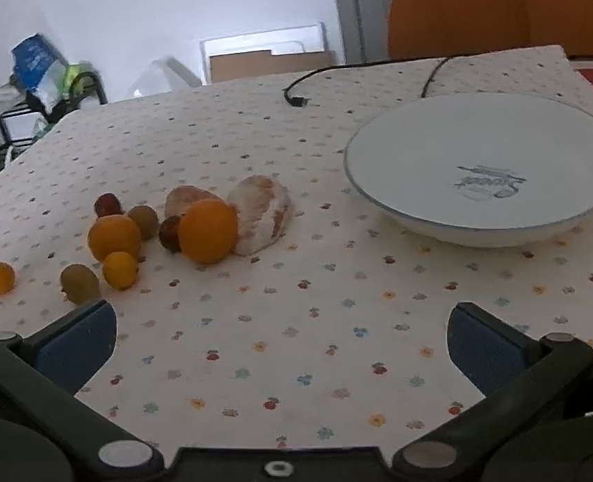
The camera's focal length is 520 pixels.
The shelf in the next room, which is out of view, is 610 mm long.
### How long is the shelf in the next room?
610 mm

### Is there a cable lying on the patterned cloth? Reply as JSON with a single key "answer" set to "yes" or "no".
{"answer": "yes"}

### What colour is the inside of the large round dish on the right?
White

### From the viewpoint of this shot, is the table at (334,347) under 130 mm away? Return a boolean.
False

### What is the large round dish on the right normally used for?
Holding or serving food

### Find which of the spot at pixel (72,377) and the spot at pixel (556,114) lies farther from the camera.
Looks like the spot at pixel (556,114).

